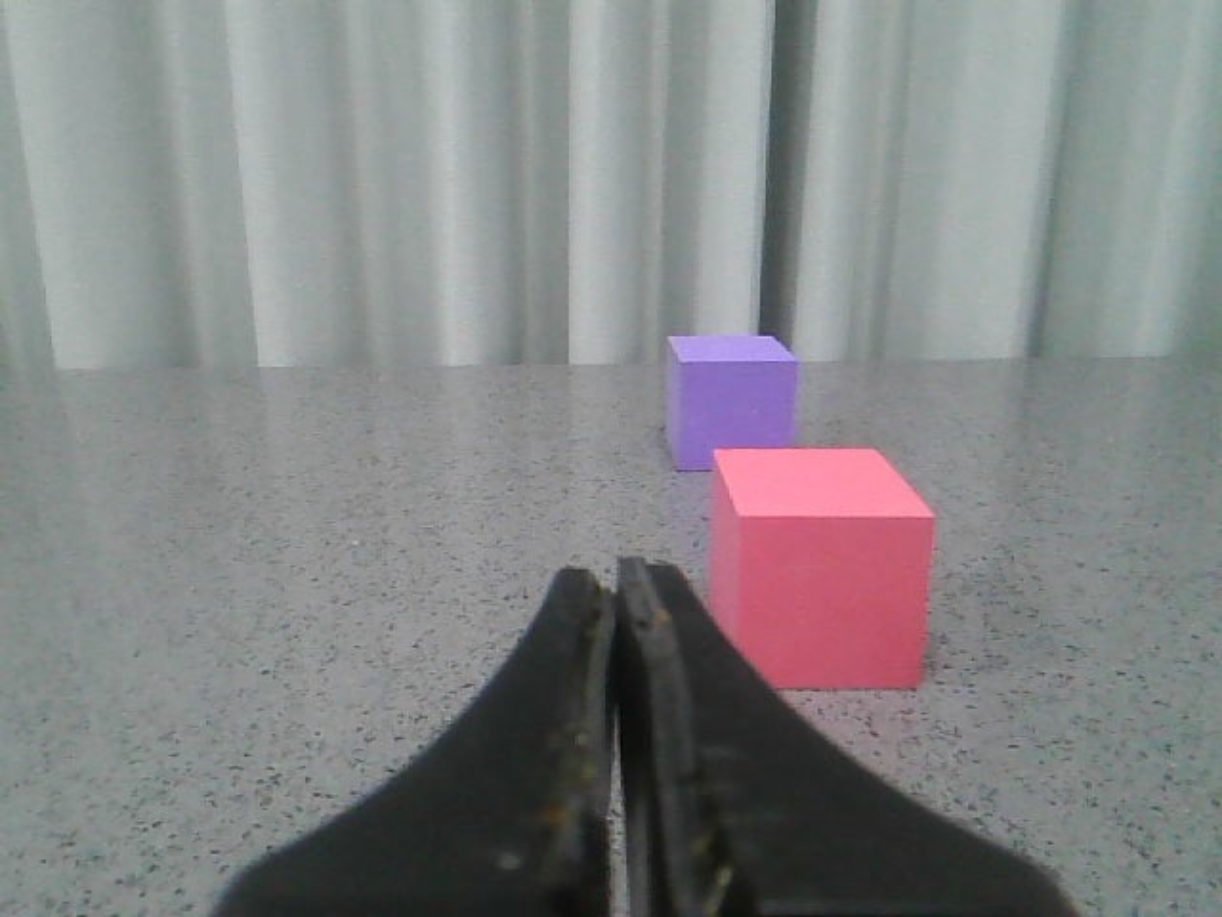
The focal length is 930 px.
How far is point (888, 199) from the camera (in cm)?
72.6
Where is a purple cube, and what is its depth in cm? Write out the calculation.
Location: (732, 386)
Opposite edges: (669, 403), (795, 403)
Size in the image = 795 - 669 = 126 px
True size ~ 6.6 cm
Distance from the camera = focal length * true size / size in the image = 930 * 6.6 / 126 = 48.7 cm
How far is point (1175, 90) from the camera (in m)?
0.69
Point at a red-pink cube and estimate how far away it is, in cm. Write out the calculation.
Location: (821, 558)
Opposite edges: (821, 449), (821, 686)
Size in the image = 686 - 449 = 237 px
True size ~ 8.1 cm
Distance from the camera = focal length * true size / size in the image = 930 * 8.1 / 237 = 31.8 cm
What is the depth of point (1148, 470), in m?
0.49
